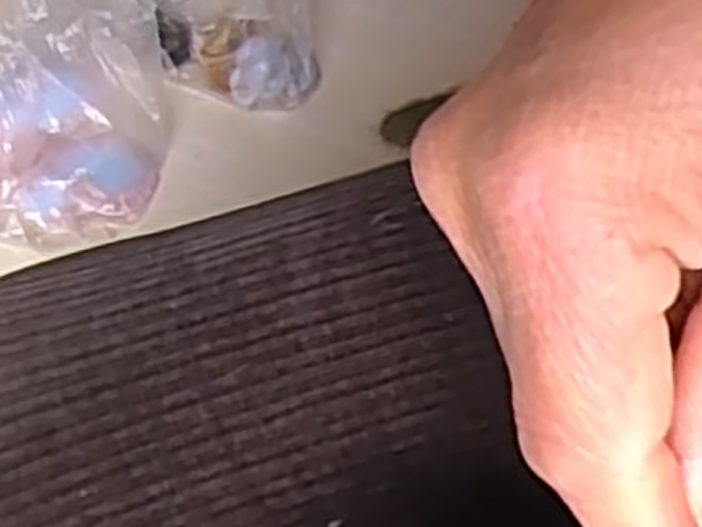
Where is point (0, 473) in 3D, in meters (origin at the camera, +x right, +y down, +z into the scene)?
(-0.086, 0.052, 0.259)

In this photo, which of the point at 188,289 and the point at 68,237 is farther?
the point at 68,237

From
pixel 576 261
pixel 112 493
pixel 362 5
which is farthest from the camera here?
pixel 362 5

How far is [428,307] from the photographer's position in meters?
0.276

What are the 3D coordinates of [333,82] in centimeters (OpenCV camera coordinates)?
(-1.4, -14.4, 85.9)

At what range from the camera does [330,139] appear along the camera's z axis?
839mm

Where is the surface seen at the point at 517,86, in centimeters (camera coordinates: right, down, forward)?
(2.4, -2.6, 15.7)

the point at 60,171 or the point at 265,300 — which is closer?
the point at 265,300

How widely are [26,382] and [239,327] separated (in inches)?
2.16

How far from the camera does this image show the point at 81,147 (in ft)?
2.503

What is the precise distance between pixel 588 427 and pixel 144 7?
67.1 centimetres

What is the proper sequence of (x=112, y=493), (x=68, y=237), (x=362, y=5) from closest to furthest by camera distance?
(x=112, y=493), (x=68, y=237), (x=362, y=5)

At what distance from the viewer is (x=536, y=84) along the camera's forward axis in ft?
0.505

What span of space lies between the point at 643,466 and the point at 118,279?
0.537ft

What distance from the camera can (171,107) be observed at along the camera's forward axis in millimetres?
821

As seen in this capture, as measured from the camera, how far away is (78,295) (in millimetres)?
279

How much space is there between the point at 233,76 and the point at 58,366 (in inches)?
23.71

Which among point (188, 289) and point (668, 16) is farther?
point (188, 289)

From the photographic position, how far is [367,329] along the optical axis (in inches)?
10.77

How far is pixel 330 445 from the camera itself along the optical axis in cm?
27.0

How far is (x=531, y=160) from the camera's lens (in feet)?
0.481

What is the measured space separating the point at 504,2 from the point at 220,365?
75.1cm

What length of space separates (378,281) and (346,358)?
2.2cm
